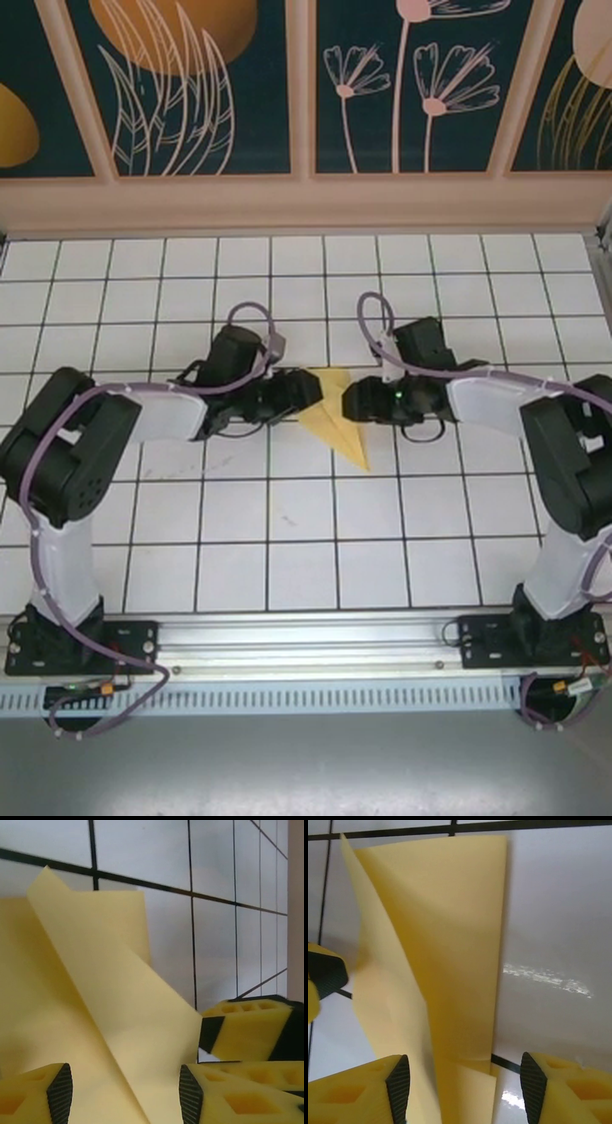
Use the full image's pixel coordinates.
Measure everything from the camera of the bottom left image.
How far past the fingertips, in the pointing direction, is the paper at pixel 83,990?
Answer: approx. 0.9 in
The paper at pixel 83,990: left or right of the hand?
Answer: left
